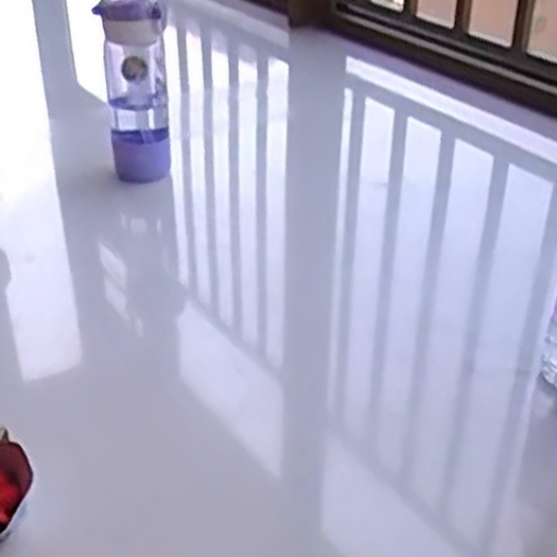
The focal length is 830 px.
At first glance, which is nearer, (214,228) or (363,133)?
(363,133)

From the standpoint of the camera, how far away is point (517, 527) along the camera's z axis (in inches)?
63.12

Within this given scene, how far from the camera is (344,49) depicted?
4.960 feet

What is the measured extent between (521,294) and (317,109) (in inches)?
22.50

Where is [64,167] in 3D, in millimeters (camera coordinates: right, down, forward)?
(-700, -364, 2790)

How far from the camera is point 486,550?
5.489ft

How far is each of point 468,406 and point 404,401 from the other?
19.9 cm

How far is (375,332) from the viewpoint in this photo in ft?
5.886

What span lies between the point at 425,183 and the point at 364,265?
318 mm

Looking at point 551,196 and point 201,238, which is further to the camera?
point 201,238

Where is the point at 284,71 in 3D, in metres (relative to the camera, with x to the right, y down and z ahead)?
(0.013, -0.415, 1.690)

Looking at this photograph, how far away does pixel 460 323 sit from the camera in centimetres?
153.2

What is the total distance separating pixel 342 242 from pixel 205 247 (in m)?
0.574

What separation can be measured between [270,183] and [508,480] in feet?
2.707

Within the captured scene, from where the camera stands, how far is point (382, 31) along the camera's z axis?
4.638 feet

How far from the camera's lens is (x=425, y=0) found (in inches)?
52.06

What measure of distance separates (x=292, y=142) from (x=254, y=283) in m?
0.455

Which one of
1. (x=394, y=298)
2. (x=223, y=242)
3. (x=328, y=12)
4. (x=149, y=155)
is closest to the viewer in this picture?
(x=149, y=155)

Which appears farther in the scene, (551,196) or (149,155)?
(551,196)

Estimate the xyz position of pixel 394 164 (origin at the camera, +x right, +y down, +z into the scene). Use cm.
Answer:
(21.1, -20.7, 152.1)

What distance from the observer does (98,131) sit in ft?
8.403

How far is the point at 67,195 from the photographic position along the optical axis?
2.832 meters

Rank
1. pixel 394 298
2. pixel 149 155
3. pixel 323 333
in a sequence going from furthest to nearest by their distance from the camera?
pixel 323 333
pixel 394 298
pixel 149 155
